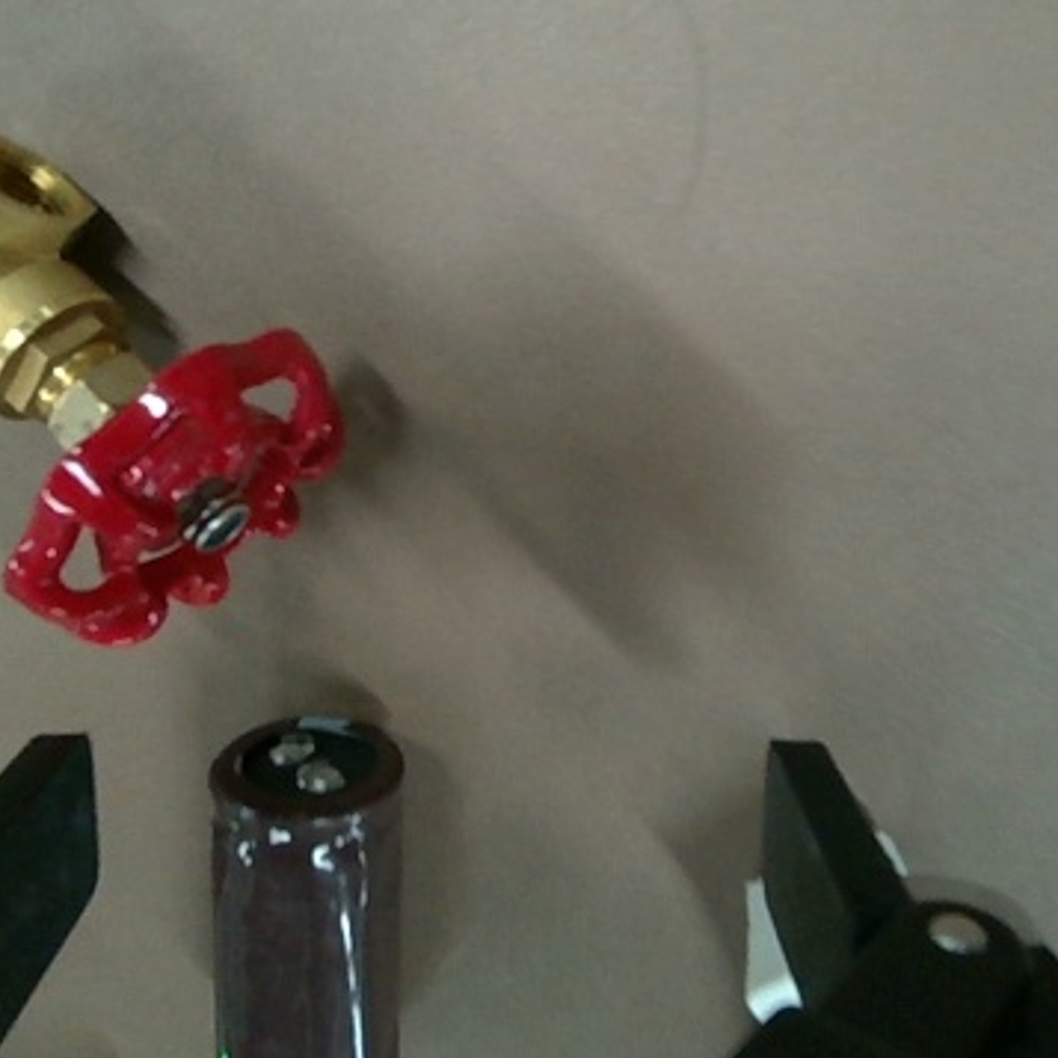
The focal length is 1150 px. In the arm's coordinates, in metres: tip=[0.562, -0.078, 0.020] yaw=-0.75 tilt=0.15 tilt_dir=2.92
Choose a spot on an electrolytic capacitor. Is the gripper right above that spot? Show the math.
Electrolytic capacitor: at (303, 786)
Going straight down, the gripper lands at: (459, 718)
Error right in the image ≈ -0.021 m
Error up in the image ≈ -0.003 m
Image right, in the arm's axes = (cos(yaw), sin(yaw)) = (cos(-0.75), sin(-0.75)) = (0.732, -0.682)
Image up, in the arm's axes = (-sin(yaw), cos(yaw)) = (0.682, 0.732)
Move = error right × image right + error up × image up = -0.021 × (0.732, -0.682) + (-0.003) × (0.682, 0.732) = (-0.017, 0.012) m
Goal = tip + move = (0.562, -0.078) + (-0.017, 0.012) = (0.545, -0.066) m
Length of the move = √((-0.017)² + 0.012²) = 0.021 m
Lined up (within 0.02 m)? 0.021 ≥ 0.02, so no
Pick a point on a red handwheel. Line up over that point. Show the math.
Red handwheel: at (191, 472)
Going straight down, the gripper lands at: (459, 718)
Error right in the image ≈ -0.026 m
Error up in the image ≈ 0.053 m
Image right, in the arm's axes = (cos(yaw), sin(yaw)) = (cos(-0.75), sin(-0.75)) = (0.732, -0.682)
Image up, in the arm's axes = (-sin(yaw), cos(yaw)) = (0.682, 0.732)
Move = error right × image right + error up × image up = -0.026 × (0.732, -0.682) + 0.053 × (0.682, 0.732) = (0.017, 0.057) m
Goal = tip + move = (0.562, -0.078) + (0.017, 0.057) = (0.579, -0.021) m
Length of the move = √(0.017² + 0.057²) = 0.059 m
Already lined up (within 0.02 m)? 0.059 ≥ 0.02, so no
